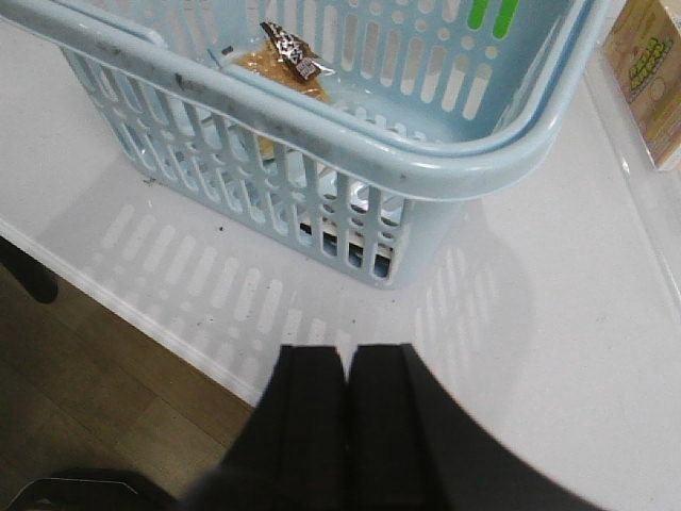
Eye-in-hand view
<question>Which is more close to camera, the spot at pixel (408, 147) or the spot at pixel (295, 414)?
A) the spot at pixel (295, 414)
B) the spot at pixel (408, 147)</question>
<answer>A)</answer>
<question>How far does the spot at pixel (339, 250) lie from the point of view of this shot?
A) 351 millimetres
B) 581 millimetres</question>
<answer>A)</answer>
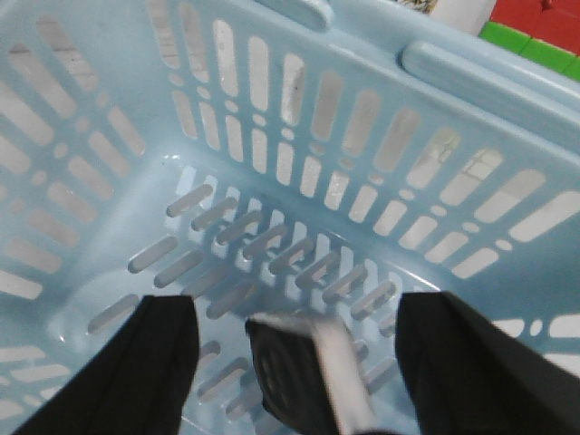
<question>Which is more close to camera, the spot at pixel (482, 80) or the spot at pixel (24, 136)?
A) the spot at pixel (482, 80)
B) the spot at pixel (24, 136)</question>
<answer>A)</answer>
<question>How far does the spot at pixel (94, 330) lie from the point of view of this shot?
A) 615 millimetres
B) 146 millimetres
C) 300 millimetres
D) 71 millimetres</question>
<answer>C)</answer>
